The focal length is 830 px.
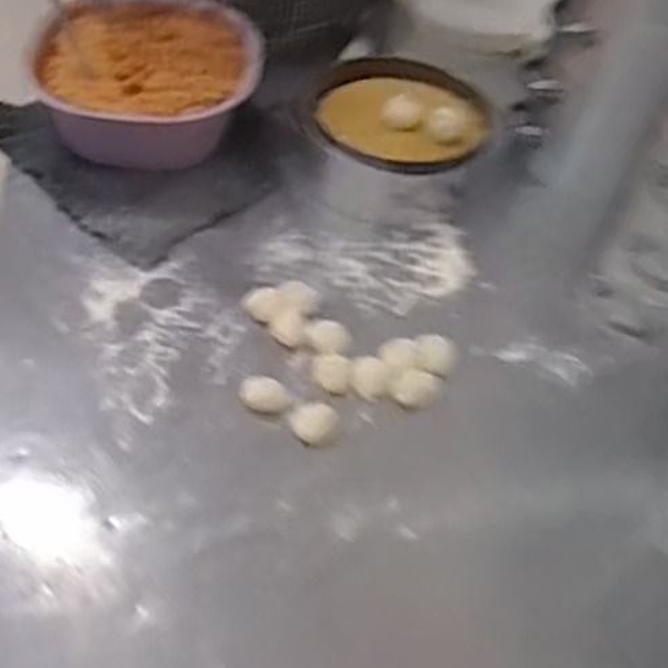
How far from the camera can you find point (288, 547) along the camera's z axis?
1.976ft

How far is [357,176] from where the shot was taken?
2.800 ft

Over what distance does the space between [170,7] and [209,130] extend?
0.17 metres

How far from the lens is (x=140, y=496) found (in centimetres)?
60.4

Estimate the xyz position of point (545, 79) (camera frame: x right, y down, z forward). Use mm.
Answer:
(219, -266, 898)

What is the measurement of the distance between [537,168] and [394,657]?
0.57m

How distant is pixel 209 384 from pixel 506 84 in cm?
51.4

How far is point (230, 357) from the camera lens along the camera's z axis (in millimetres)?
700

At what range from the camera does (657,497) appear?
671 mm

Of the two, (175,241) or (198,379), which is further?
(175,241)

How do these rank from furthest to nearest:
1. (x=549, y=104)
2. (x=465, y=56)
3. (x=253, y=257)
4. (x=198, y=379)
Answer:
1. (x=465, y=56)
2. (x=549, y=104)
3. (x=253, y=257)
4. (x=198, y=379)

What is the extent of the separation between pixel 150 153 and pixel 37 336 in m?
0.26

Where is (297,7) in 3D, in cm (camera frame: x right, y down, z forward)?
(-5.0, -42.7, 108.5)

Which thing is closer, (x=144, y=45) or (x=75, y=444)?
(x=75, y=444)

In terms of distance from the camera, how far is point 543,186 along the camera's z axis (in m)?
0.94

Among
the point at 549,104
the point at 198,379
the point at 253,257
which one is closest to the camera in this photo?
the point at 198,379

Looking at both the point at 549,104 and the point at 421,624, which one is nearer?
the point at 421,624

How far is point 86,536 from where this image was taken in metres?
0.57

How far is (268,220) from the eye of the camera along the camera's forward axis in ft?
2.70

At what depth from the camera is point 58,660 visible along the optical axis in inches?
20.47

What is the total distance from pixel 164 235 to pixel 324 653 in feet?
1.37

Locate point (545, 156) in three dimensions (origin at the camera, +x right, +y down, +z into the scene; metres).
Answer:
(0.225, -0.192, 0.925)

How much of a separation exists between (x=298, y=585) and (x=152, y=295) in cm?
29.6
